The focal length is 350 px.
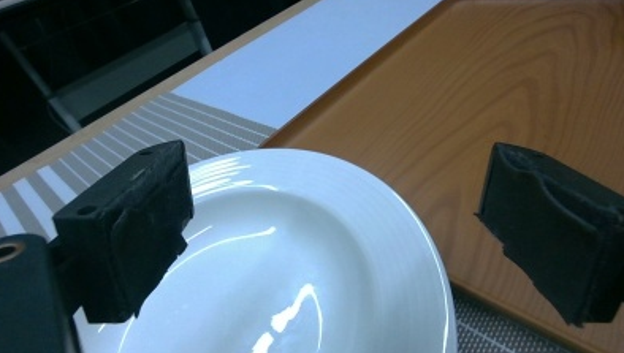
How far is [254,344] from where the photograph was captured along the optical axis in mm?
162

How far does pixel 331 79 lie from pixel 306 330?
259 mm

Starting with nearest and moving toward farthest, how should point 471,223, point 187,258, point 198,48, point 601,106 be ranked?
point 471,223
point 187,258
point 601,106
point 198,48

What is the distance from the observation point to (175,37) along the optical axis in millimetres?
1722

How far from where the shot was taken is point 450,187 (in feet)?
0.673

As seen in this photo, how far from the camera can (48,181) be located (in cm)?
33.0

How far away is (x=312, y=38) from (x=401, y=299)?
0.393 m

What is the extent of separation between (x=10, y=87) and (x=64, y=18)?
39.4cm

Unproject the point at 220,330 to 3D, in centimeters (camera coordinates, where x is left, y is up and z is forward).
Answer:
(4.5, -7.6, 17.1)

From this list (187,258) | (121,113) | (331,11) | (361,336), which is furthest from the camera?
(331,11)

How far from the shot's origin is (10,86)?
4.359ft

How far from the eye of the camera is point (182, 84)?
17.18 inches

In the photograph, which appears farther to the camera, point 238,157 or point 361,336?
point 238,157

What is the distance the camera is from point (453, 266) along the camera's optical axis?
16.8 centimetres

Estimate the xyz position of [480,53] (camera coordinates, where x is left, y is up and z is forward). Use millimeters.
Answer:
(-158, 116, 318)

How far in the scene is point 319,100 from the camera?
0.302 m

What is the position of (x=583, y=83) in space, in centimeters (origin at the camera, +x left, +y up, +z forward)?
(-20.2, 6.9, 25.1)

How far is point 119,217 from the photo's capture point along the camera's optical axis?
67mm

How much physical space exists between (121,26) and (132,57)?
153 mm

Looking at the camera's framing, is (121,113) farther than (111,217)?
Yes

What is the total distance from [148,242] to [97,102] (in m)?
1.779

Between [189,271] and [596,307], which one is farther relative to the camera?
[189,271]

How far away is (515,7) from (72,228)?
18.04 inches
